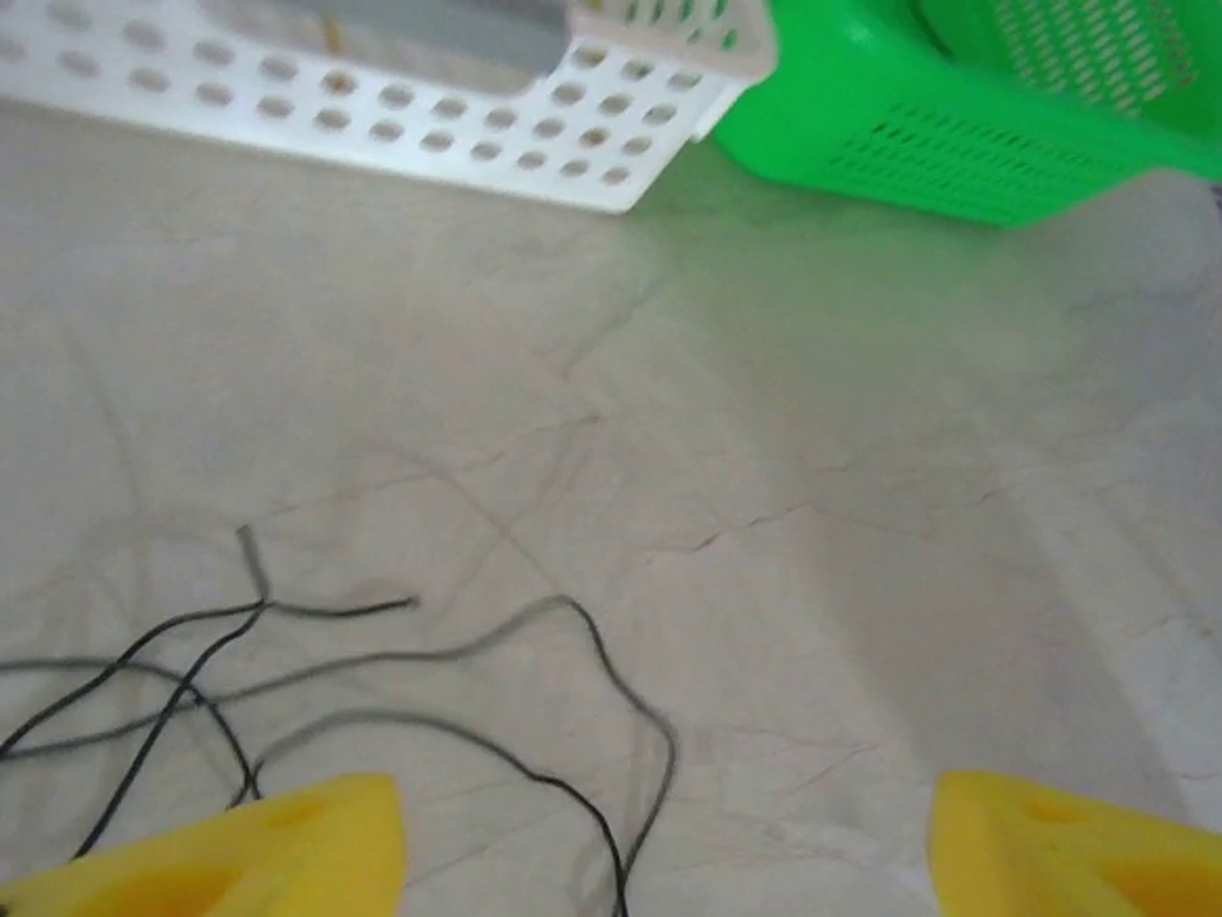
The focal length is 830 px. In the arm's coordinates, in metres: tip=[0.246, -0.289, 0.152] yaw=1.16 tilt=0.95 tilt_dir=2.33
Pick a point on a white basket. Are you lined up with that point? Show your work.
White basket: at (239, 72)
Going straight down, the gripper lands at: (399, 832)
Error right in the image ~ -0.070 m
Error up in the image ~ 0.179 m
Image right, in the arm's axes = (cos(yaw), sin(yaw)) = (cos(1.16), sin(1.16)) = (0.399, 0.917)
Image up, in the arm's axes = (-sin(yaw), cos(yaw)) = (-0.917, 0.399)
Move = error right * image right + error up * image up = -0.070 * (0.399, 0.917) + 0.179 * (-0.917, 0.399) = (-0.192, 0.007) m
Target = tip + move = (0.246, -0.289) + (-0.192, 0.007) = (0.054, -0.282) m
Length of the move = sqrt((-0.192)**2 + 0.007**2) = 0.192 m
Lined up (within 0.02 m)? 0.192 >= 0.02, so no
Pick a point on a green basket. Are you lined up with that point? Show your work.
Green basket: at (978, 109)
Going straight down, the gripper lands at: (399, 832)
Error right in the image ~ 0.133 m
Error up in the image ~ 0.212 m
Image right, in the arm's axes = (cos(yaw), sin(yaw)) = (cos(1.16), sin(1.16)) = (0.399, 0.917)
Image up, in the arm's axes = (-sin(yaw), cos(yaw)) = (-0.917, 0.399)
Move = error right * image right + error up * image up = 0.133 * (0.399, 0.917) + 0.212 * (-0.917, 0.399) = (-0.141, 0.207) m
Target = tip + move = (0.246, -0.289) + (-0.141, 0.207) = (0.105, -0.082) m
Length of the move = sqrt((-0.141)**2 + 0.207**2) = 0.250 m
Lined up (within 0.02 m)? 0.250 >= 0.02, so no
